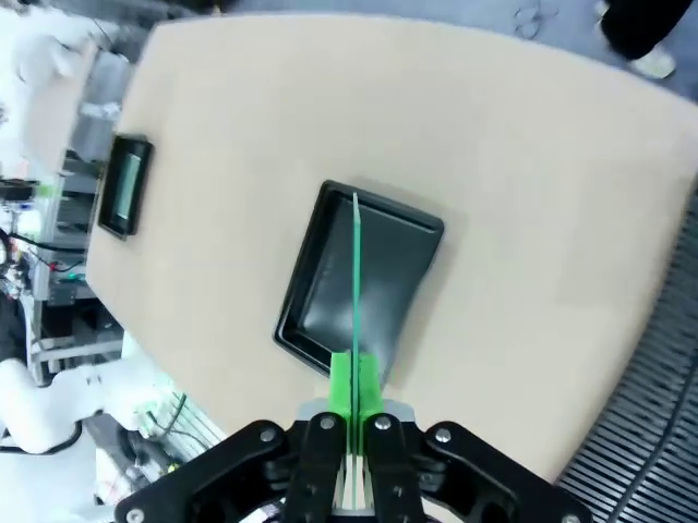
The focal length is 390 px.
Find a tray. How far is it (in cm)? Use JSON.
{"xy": [400, 236], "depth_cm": 38.5}
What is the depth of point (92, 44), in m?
1.164
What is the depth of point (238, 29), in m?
0.512
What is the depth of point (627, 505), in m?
0.242
